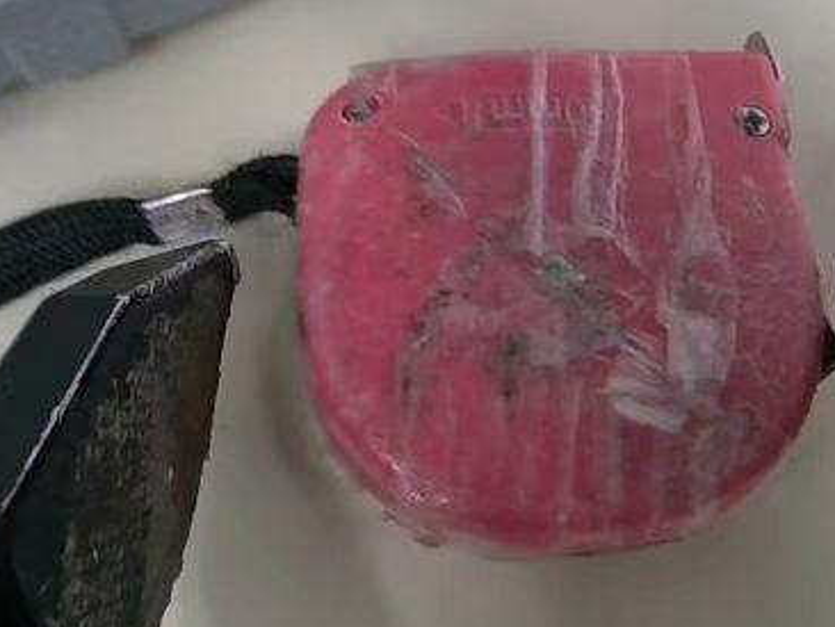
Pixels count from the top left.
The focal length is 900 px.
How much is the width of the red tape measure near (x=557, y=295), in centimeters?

Approx. 5.3 cm

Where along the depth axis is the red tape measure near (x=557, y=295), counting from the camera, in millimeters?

Approx. 88 mm

